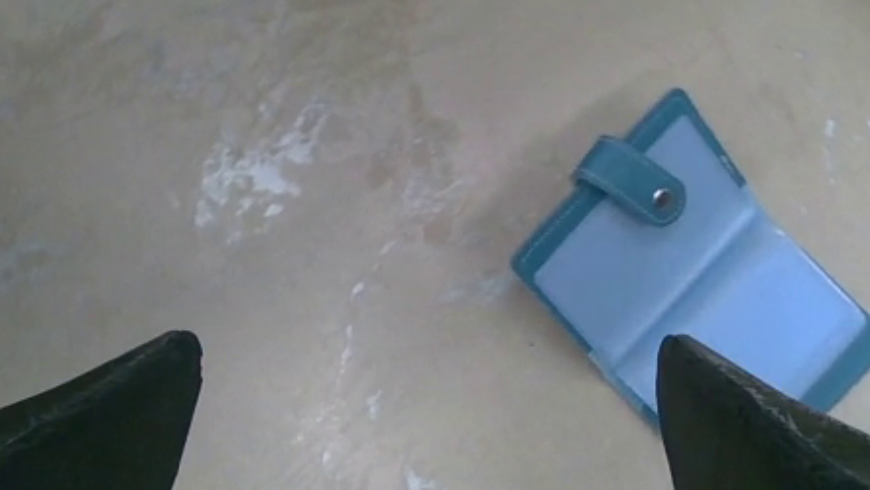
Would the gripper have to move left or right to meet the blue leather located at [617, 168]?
Right
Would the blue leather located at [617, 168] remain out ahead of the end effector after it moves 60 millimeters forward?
Yes
